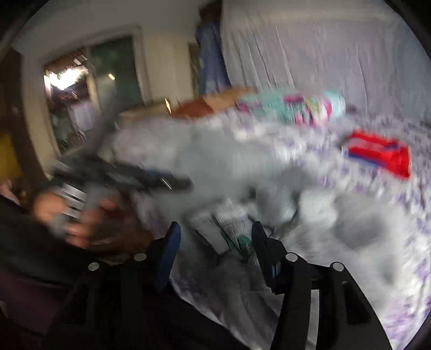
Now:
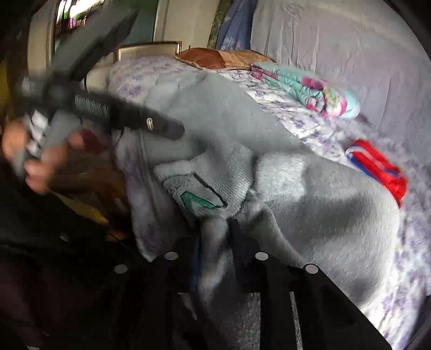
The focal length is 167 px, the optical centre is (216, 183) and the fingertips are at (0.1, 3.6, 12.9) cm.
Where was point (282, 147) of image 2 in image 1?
[274, 175]
